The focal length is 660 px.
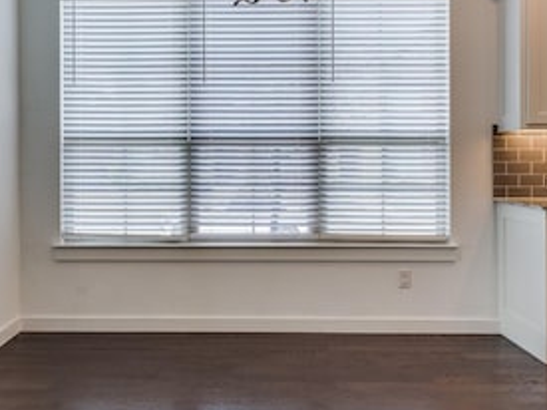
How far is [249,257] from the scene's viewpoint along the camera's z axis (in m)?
4.45

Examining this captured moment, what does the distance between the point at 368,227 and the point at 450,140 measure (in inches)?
31.6

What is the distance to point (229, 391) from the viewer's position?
334cm

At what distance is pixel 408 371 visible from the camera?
12.2 feet

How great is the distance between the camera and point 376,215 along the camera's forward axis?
14.8 ft

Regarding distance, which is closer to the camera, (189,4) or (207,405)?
(207,405)

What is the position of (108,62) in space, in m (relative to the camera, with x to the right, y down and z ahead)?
(-1.13, -0.97, 4.34)

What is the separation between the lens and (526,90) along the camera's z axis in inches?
164

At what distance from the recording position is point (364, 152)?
4.49m

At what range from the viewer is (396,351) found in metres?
4.10

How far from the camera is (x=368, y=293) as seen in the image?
452cm

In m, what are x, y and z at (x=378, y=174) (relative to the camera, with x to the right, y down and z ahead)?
(0.70, -0.22, 4.51)

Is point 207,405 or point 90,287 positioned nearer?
point 207,405

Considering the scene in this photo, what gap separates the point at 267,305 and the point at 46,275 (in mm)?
1505

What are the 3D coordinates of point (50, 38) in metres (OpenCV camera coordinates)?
(-1.51, -1.13, 4.28)

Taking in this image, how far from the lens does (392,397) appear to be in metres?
3.31

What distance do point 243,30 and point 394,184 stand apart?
1454mm

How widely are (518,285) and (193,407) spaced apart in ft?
7.50

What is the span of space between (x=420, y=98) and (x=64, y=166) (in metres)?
2.46

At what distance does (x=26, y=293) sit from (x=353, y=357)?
218 centimetres
